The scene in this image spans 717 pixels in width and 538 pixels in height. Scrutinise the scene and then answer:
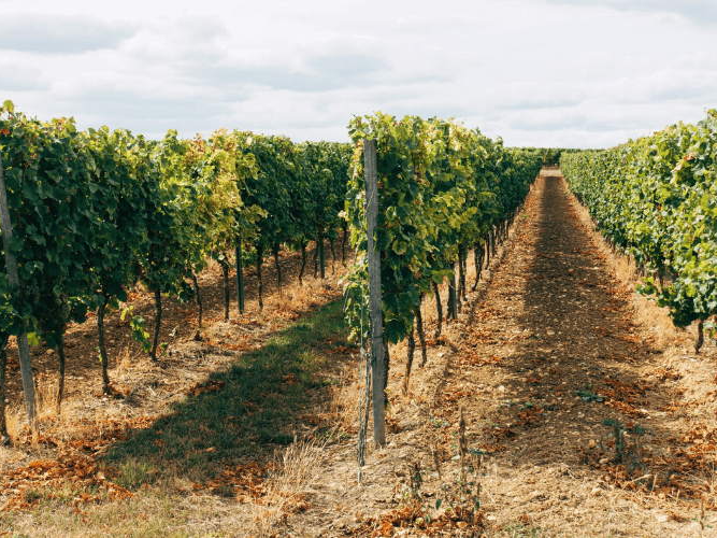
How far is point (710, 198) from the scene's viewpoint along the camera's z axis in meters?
6.35

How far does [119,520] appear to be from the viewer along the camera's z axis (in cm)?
505

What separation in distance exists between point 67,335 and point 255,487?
25.7ft

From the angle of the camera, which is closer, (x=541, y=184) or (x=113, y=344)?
(x=113, y=344)

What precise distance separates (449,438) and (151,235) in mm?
5934

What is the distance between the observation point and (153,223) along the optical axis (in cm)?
914

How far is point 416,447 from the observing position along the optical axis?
20.8 feet

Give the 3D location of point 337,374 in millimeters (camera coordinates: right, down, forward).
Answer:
(-359, 1784, 9150)

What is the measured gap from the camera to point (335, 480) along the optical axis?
5.85m

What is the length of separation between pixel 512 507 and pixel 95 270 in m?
6.15

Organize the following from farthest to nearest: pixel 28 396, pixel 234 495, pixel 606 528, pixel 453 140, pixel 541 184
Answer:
pixel 541 184 > pixel 453 140 > pixel 28 396 > pixel 234 495 > pixel 606 528

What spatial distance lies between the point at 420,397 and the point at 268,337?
4.52 m

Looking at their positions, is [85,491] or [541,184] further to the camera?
[541,184]

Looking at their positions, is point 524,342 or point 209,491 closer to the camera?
point 209,491

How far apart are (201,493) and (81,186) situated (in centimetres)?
423

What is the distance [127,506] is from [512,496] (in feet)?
12.3

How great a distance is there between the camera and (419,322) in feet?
28.4

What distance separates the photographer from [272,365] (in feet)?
30.9

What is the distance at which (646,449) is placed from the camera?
6.25 meters

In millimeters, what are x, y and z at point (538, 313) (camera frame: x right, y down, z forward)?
(4053, 1005, 12152)

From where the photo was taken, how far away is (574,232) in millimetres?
24841

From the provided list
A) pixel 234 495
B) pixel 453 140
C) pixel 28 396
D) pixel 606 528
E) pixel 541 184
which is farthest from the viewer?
pixel 541 184

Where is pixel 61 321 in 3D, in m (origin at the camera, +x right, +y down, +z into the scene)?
(-3.92, 0.69, 7.26)
